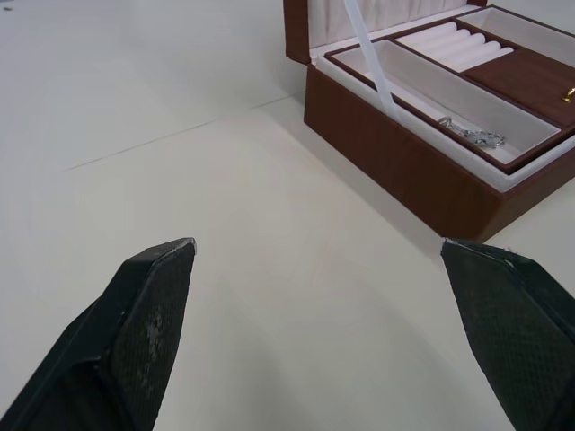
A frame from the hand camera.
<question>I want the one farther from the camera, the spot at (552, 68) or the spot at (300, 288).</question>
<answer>the spot at (552, 68)</answer>
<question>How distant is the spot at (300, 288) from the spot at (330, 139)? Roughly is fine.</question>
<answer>13 cm</answer>
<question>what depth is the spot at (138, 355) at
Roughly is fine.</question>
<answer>6 cm</answer>
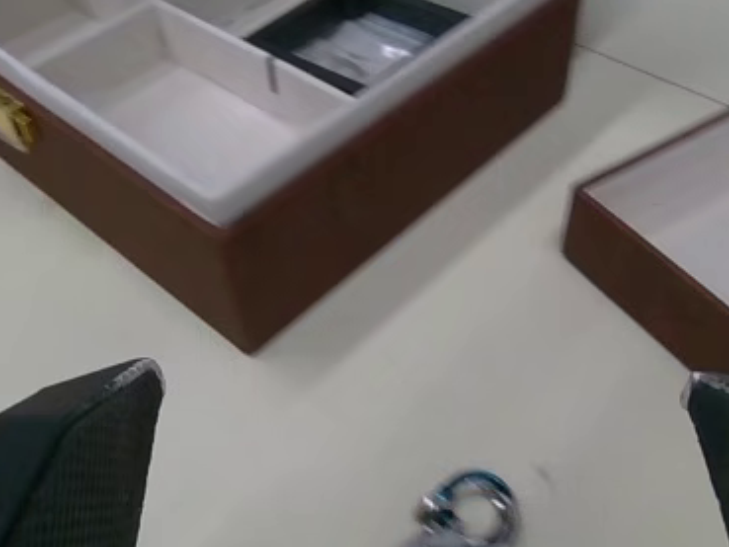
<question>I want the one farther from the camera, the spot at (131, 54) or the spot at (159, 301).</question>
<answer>the spot at (131, 54)</answer>
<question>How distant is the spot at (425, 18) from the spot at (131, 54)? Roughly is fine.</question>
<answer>12 cm</answer>
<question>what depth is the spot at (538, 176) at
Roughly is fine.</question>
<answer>29 cm</answer>
